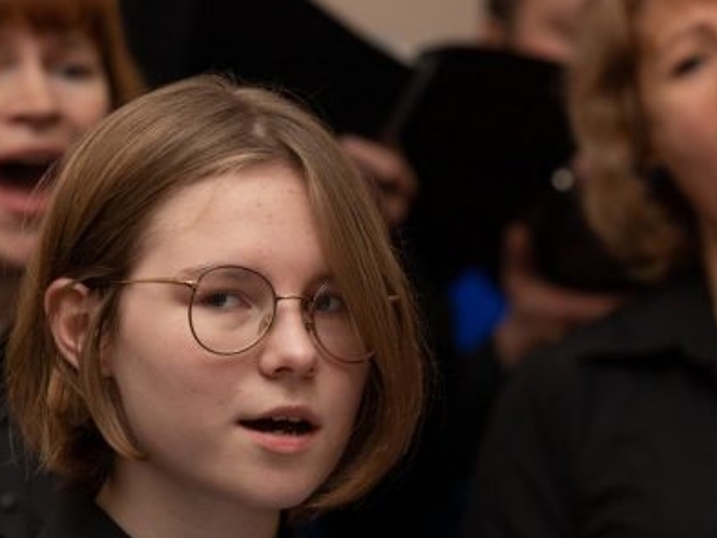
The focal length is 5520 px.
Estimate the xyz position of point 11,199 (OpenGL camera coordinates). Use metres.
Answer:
(-0.40, 0.08, -6.35)

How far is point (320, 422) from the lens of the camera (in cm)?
455

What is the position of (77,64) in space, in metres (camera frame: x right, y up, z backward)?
(-0.33, 0.24, -6.47)

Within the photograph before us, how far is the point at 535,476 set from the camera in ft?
21.1

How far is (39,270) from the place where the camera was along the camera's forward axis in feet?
15.6

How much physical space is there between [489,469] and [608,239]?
0.57 m

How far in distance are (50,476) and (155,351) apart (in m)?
1.46

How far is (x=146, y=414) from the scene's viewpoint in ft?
15.0

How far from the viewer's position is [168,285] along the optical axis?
4545mm

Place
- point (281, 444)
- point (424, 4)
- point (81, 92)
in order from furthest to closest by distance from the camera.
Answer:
point (424, 4) > point (81, 92) > point (281, 444)

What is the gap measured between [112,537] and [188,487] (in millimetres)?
79

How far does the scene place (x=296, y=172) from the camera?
15.3ft

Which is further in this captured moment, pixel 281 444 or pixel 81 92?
pixel 81 92

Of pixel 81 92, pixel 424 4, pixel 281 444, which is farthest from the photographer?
pixel 424 4

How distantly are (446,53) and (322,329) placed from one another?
2.79 metres

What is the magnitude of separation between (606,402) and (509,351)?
125cm

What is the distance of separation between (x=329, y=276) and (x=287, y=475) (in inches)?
7.3

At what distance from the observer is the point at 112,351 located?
4656 millimetres

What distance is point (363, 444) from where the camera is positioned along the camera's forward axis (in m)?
4.75

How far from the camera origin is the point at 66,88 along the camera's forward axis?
643 cm

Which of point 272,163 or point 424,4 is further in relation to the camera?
point 424,4

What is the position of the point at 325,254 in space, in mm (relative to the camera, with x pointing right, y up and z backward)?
(-27, 12, -4583)
